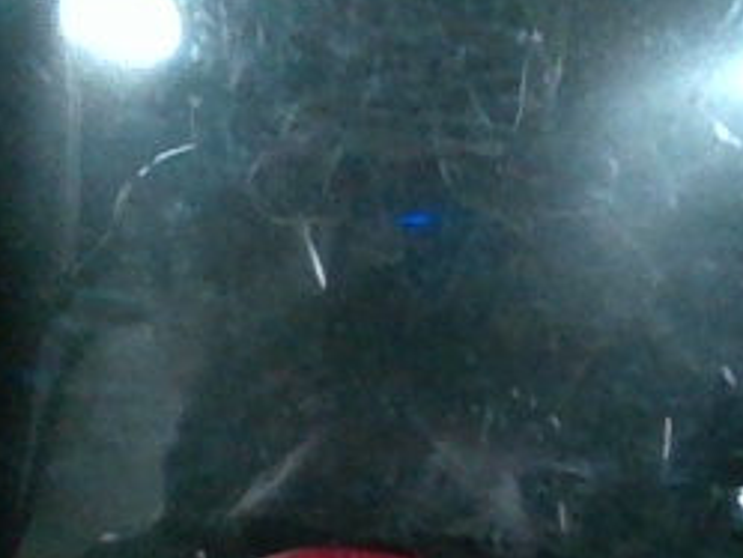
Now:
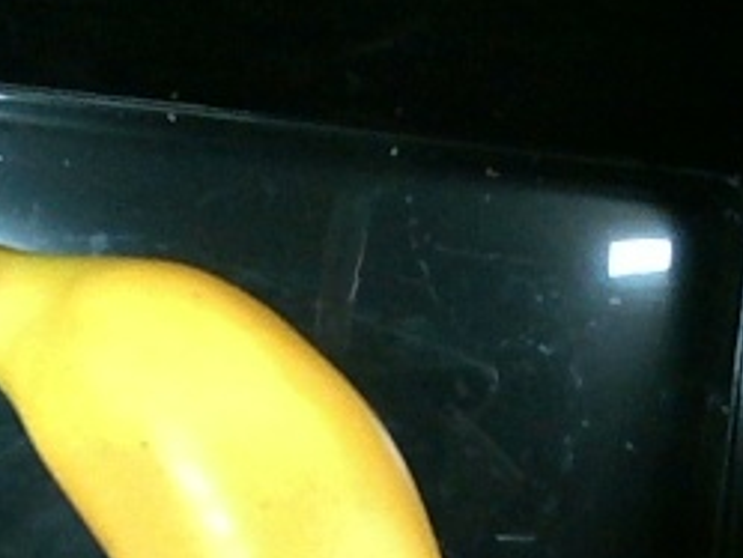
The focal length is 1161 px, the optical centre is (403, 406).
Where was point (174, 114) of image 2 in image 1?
out of view
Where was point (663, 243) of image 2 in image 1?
out of view
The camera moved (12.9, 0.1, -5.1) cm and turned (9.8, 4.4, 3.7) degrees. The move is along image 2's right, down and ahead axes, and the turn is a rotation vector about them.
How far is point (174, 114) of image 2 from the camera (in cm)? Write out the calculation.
In image 1: out of view, so can't triangulate
Depth by eye ≈ 23.0 cm
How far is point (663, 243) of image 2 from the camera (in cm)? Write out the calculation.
In image 1: out of view, so can't triangulate
Depth by eye ≈ 23.3 cm
